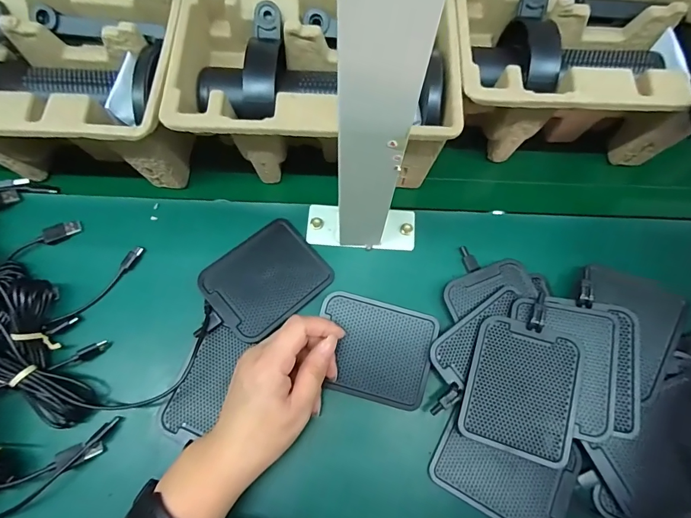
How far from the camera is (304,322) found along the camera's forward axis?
0.297 metres

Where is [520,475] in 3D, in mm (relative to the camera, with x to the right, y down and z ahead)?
(135, 168, 315)

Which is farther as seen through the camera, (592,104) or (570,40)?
(570,40)

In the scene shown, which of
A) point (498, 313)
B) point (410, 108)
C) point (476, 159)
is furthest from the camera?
point (476, 159)

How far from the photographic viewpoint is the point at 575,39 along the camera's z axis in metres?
0.363

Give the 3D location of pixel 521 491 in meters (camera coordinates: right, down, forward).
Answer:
(0.134, 0.177, 0.310)

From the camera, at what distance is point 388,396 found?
336mm

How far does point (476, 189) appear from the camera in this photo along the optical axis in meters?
0.465

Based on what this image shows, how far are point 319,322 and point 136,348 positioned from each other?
203 millimetres

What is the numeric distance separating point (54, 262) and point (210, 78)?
0.727 ft

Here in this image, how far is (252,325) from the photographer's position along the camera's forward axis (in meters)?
0.343

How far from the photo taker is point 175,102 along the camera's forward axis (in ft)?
0.995

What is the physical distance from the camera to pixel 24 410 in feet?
1.098

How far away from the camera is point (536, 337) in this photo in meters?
0.328

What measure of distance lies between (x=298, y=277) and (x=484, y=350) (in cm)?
16.8

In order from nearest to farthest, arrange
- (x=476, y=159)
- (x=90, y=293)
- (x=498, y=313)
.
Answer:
(x=498, y=313), (x=90, y=293), (x=476, y=159)

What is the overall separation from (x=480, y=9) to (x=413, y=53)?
0.278 m

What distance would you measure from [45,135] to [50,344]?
0.167 metres

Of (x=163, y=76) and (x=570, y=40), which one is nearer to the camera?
(x=163, y=76)

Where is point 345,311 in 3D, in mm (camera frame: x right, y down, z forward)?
(0, 44, 344)

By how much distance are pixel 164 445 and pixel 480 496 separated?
0.248 meters

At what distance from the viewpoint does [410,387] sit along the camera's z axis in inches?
13.19
